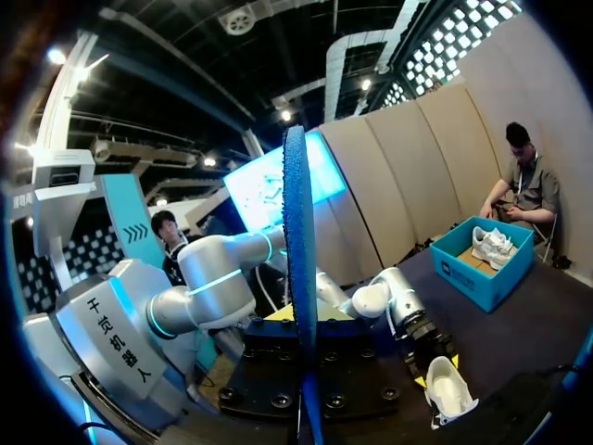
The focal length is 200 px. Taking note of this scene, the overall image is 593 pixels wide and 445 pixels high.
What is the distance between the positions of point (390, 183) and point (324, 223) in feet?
2.98

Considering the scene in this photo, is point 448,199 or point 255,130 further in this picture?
point 255,130

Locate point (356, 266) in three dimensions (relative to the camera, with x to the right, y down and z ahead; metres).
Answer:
(0.524, 0.436, 2.140)

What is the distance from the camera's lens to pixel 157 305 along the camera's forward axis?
332 mm

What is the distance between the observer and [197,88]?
2.91 metres

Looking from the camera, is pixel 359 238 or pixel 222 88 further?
pixel 222 88

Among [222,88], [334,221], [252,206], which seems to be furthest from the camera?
[222,88]

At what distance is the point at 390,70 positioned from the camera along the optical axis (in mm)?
4241

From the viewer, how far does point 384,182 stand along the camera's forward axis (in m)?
2.04

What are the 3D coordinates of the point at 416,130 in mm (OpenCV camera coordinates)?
(1330, -1221, 1955)

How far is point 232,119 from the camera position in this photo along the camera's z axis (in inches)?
171.60

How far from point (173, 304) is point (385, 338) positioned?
0.63m

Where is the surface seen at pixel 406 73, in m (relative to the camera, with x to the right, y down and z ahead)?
(2.892, -4.632, 3.943)

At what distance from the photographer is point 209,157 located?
5.33 meters

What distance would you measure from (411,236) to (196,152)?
19.247 ft

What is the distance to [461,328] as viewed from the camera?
0.40 metres

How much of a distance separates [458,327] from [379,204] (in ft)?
5.69

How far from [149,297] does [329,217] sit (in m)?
1.76

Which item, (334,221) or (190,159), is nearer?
(334,221)

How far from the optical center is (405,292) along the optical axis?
0.48 m

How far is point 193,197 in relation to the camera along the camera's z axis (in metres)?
5.55

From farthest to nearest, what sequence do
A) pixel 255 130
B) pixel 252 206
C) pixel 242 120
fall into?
pixel 255 130 → pixel 242 120 → pixel 252 206

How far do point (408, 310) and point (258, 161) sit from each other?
1741 millimetres
